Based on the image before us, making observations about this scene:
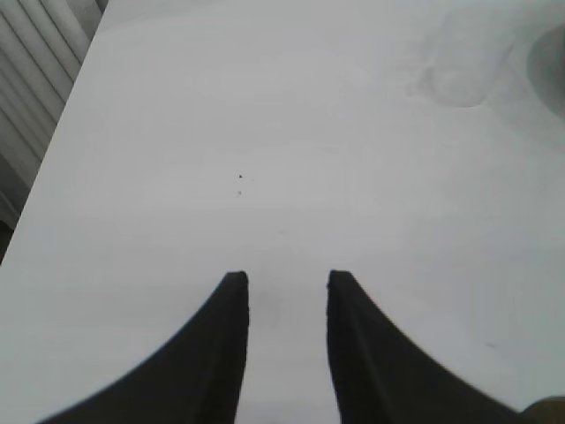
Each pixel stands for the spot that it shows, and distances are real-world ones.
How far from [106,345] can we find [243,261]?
0.13 metres

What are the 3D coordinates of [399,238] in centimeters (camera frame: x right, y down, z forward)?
(9.9, 3.4, 40.6)

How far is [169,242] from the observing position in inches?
16.40

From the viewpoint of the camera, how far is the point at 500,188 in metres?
0.43

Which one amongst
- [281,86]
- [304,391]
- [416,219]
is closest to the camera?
[304,391]

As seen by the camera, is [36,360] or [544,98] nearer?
[36,360]

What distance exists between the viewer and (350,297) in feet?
0.34

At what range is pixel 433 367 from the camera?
3.09 inches

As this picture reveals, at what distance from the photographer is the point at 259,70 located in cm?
54.3

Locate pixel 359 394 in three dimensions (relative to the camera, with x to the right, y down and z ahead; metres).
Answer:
(0.013, 0.035, 0.082)

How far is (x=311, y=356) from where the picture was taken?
353 mm

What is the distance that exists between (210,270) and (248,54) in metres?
0.29

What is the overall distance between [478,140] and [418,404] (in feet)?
1.45

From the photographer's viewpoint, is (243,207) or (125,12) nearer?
(243,207)

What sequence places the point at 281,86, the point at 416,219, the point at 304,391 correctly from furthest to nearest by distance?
the point at 281,86 > the point at 416,219 > the point at 304,391

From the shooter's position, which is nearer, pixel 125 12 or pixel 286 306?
pixel 286 306

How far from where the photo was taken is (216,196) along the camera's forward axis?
1.452 ft

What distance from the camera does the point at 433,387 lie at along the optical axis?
0.07 m

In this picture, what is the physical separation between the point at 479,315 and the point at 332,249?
0.13 meters

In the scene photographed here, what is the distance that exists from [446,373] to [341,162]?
15.24 inches

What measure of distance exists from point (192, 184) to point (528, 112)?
0.36m

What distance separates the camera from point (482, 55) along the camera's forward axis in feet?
1.75

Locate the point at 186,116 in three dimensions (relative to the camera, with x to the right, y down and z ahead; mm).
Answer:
(-112, -93, 507)
